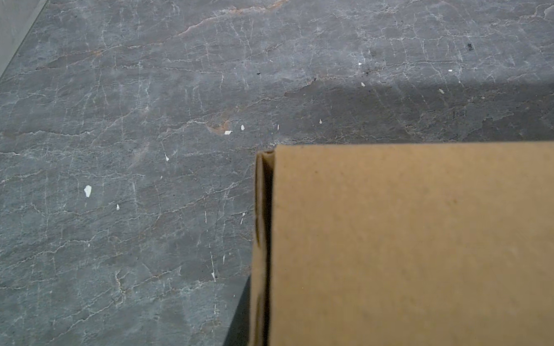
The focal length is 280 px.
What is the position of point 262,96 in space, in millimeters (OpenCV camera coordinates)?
(-14, -71, 268)

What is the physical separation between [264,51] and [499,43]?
0.241m

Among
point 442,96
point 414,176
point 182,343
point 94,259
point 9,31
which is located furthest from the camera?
point 9,31

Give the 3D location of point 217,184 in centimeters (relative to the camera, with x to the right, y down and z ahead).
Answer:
(-5.1, 0.7, 24.2)

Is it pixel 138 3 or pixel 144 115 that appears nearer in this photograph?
pixel 144 115

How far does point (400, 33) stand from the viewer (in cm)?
28.2

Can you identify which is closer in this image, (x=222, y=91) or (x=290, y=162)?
(x=290, y=162)

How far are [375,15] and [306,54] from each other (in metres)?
0.092

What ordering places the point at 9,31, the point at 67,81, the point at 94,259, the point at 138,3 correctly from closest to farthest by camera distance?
the point at 94,259, the point at 67,81, the point at 138,3, the point at 9,31

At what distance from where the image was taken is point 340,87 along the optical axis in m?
0.266

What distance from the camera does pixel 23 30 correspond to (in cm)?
32.4

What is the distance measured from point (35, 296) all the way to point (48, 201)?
0.070 m

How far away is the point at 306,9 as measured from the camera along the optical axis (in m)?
0.303

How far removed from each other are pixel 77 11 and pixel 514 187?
447 millimetres

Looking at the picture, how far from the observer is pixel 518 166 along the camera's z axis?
0.067 meters

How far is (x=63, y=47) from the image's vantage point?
30.9 cm

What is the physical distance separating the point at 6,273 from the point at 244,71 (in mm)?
252

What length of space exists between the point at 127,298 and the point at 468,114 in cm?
31.3

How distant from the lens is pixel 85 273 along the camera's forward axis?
0.226 meters

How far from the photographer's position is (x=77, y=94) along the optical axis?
0.934ft

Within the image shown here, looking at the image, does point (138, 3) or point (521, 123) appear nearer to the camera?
point (521, 123)

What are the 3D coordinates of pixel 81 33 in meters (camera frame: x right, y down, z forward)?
(-0.234, -0.156, 0.314)

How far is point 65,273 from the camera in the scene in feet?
0.745
